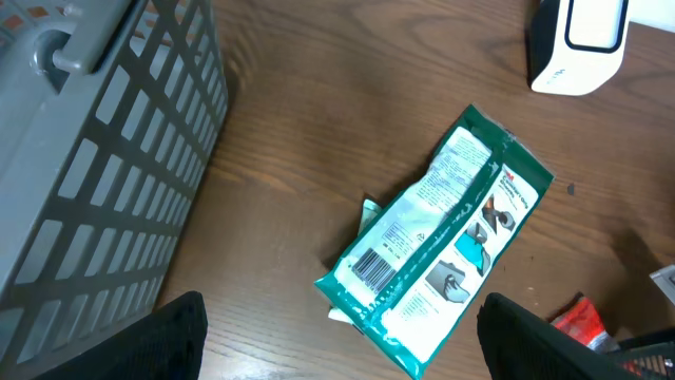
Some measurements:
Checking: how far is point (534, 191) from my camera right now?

40.5 centimeters

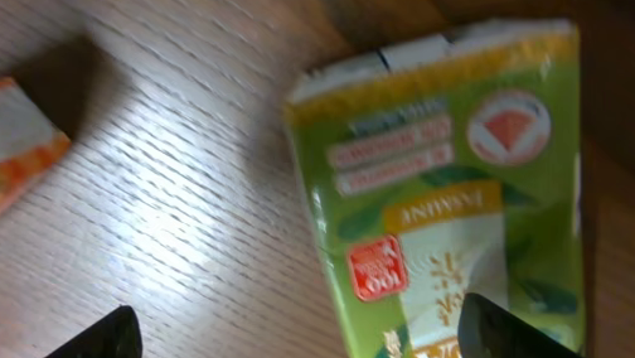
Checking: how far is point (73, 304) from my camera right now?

14.7 centimeters

